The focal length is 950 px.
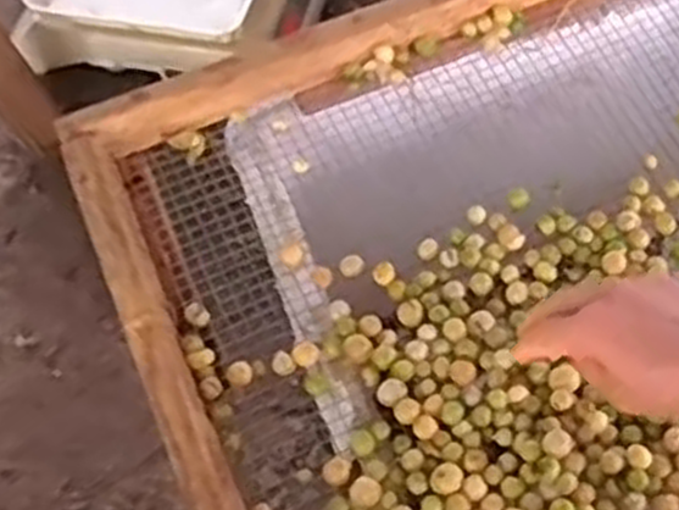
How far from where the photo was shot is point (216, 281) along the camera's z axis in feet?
2.07

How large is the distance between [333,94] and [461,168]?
6.39 inches

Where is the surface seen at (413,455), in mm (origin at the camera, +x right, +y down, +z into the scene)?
(43, 114, 537)

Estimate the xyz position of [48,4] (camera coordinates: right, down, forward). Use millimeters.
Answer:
(-273, -245, 1101)

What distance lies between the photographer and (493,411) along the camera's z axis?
53.9 cm

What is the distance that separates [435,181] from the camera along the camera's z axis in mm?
833

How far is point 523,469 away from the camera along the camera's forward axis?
0.52m

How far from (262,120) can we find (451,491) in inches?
11.80

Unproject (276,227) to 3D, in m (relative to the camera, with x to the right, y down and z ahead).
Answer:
(-0.035, -0.016, 0.649)

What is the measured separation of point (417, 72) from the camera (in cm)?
68.9

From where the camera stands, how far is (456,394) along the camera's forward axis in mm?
552

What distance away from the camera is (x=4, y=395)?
3.192 feet

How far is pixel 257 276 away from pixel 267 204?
2.23 inches

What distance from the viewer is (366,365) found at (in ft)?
1.88

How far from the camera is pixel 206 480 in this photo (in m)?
0.53
